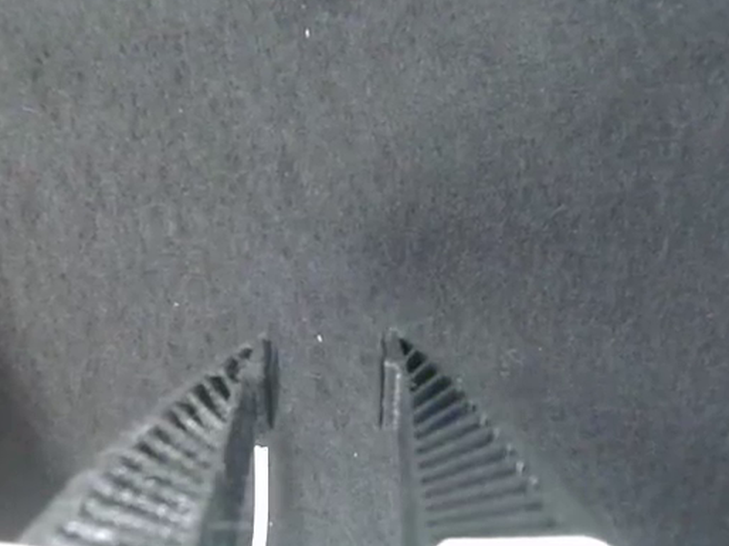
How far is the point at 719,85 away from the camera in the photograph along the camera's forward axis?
162 millimetres

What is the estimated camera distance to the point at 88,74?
0.169m

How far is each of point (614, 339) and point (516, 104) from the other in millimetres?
63

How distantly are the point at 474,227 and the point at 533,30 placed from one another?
0.168ft

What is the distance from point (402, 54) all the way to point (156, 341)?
0.322 feet

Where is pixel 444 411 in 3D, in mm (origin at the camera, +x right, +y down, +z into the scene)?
(13, 23, 107)

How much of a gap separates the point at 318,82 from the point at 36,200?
3.24 inches

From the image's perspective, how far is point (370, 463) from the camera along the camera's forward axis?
0.538ft

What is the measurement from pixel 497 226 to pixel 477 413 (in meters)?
0.069

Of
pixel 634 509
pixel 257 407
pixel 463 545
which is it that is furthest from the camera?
pixel 634 509

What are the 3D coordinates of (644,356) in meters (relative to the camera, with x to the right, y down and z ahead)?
(0.068, 0.020, 0.162)

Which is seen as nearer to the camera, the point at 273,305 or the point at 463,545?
the point at 463,545

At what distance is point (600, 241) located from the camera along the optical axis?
0.533 ft

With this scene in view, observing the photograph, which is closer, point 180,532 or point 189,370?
point 180,532

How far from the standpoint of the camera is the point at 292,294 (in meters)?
0.166

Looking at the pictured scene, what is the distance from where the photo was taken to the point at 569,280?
0.163 meters

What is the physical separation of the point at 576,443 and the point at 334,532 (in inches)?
2.55

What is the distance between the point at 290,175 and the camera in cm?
16.7

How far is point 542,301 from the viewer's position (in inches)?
6.42

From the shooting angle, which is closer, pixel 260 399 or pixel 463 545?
pixel 463 545

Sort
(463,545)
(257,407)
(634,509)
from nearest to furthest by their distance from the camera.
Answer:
1. (463,545)
2. (257,407)
3. (634,509)

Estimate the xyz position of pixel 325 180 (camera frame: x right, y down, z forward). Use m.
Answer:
(-0.010, -0.024, 0.166)

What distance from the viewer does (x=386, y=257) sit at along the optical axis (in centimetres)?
16.5
